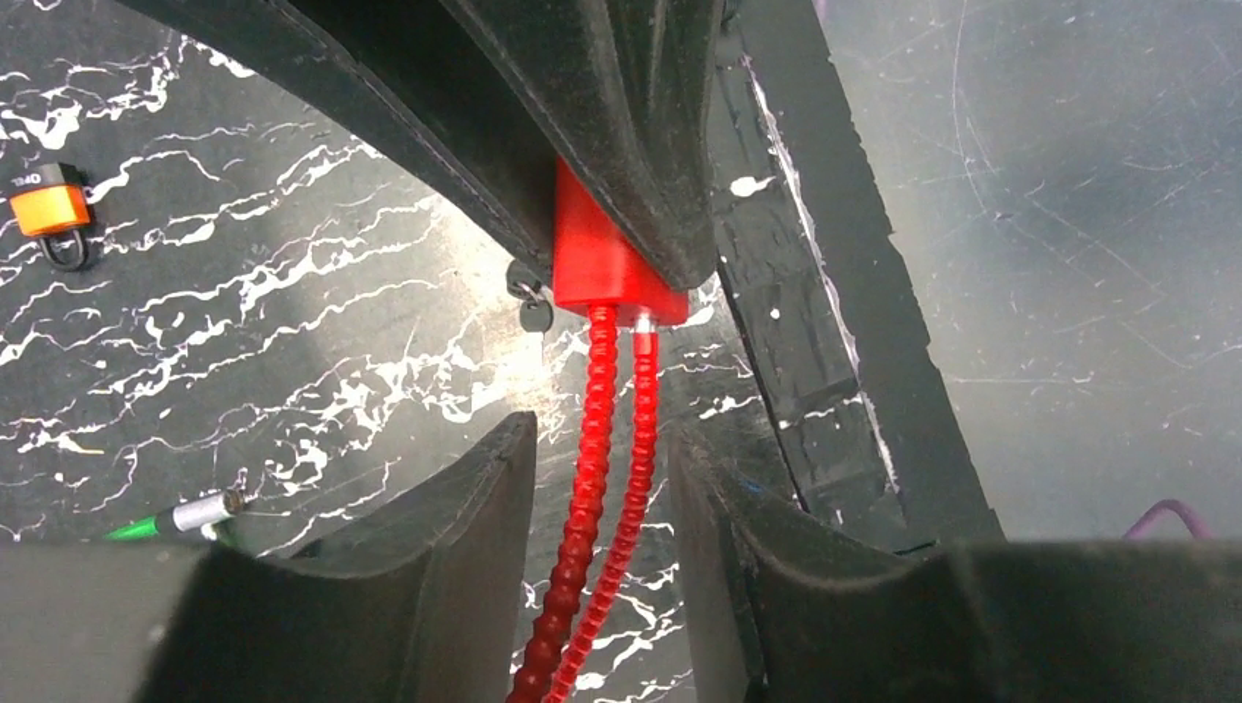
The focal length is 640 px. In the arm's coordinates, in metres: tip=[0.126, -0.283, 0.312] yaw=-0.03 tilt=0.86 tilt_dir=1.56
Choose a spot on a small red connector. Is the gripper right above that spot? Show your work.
Small red connector: pixel (601, 271)
Going straight down, the gripper lands at: (599, 432)
Offset right in the image ≈ 0.001 m
Offset up in the image ≈ 0.033 m
Image right, in the arm's axes = (cos(yaw), sin(yaw)) = (cos(-0.03), sin(-0.03)) = (1.000, -0.030)
Image up, in the arm's axes = (-sin(yaw), cos(yaw)) = (0.030, 1.000)
Move = offset right × image right + offset up × image up = 0.001 × (1.000, -0.030) + 0.033 × (0.030, 1.000) = (0.002, 0.033) m
Target = tip + move = (0.126, -0.283) + (0.002, 0.033) = (0.128, -0.250) m
Distance to move = √(0.002² + 0.033²) = 0.033 m
Lined up (within 0.02 m)? 0.033 ≥ 0.02, so no
